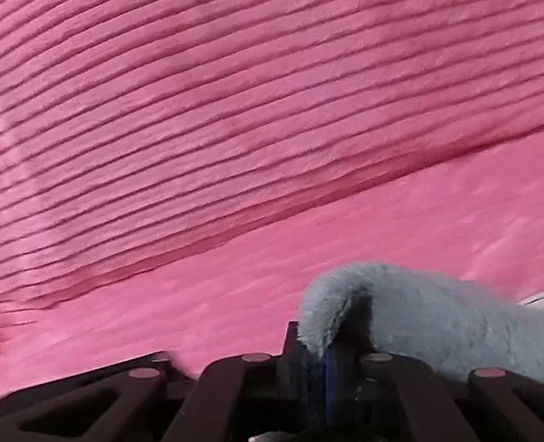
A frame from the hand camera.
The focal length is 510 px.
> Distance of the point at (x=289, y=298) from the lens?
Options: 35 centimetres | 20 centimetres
35 centimetres
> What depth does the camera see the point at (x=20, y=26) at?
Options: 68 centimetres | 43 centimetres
43 centimetres
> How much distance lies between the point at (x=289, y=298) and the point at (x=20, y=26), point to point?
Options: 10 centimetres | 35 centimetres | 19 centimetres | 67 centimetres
35 centimetres
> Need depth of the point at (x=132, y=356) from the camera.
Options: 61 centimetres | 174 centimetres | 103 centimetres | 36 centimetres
36 centimetres
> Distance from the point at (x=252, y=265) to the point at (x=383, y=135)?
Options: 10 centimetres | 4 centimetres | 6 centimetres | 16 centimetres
16 centimetres
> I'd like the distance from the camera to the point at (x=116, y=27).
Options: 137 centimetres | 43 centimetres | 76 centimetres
43 centimetres
